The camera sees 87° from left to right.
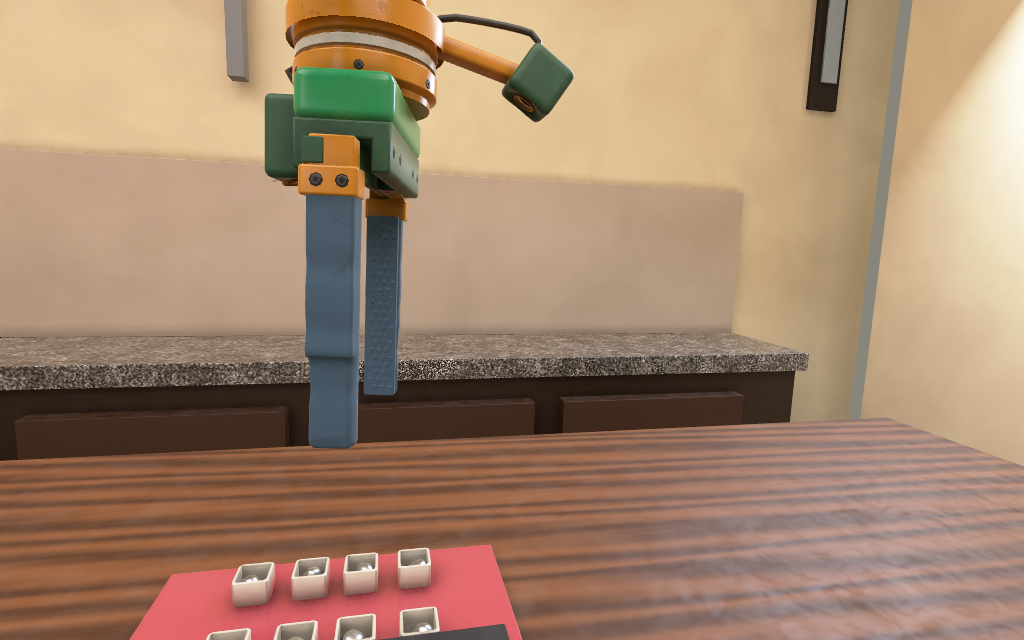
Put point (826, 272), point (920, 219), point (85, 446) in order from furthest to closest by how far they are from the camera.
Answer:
point (826, 272), point (920, 219), point (85, 446)

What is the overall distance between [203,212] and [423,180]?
716 millimetres

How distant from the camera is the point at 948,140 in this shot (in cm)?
177.2

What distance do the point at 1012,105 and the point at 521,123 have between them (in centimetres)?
148.8

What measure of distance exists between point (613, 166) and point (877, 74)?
1.241 meters

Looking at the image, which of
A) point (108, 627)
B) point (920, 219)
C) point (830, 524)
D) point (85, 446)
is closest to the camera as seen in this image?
point (108, 627)

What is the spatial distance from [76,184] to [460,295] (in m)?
1.236

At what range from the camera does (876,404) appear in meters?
2.034

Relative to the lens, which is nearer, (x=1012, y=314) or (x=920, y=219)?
(x=1012, y=314)

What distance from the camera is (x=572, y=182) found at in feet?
6.588

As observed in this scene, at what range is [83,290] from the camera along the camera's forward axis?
170.9 cm

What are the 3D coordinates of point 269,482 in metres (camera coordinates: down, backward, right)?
(0.245, -0.816, -0.365)

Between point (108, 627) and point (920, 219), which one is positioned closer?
point (108, 627)

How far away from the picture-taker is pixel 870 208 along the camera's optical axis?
92.75 inches

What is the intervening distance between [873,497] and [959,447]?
398mm

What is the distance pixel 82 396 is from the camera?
4.571ft

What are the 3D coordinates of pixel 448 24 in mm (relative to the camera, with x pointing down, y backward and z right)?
(-1021, -1871, -219)

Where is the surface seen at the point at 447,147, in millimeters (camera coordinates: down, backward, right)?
(-615, -1929, -230)

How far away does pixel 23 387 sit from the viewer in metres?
1.344

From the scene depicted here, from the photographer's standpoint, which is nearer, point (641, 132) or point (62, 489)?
point (62, 489)

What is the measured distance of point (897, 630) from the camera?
0.537 m

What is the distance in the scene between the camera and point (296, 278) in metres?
1.843

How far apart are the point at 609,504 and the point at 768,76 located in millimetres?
2055
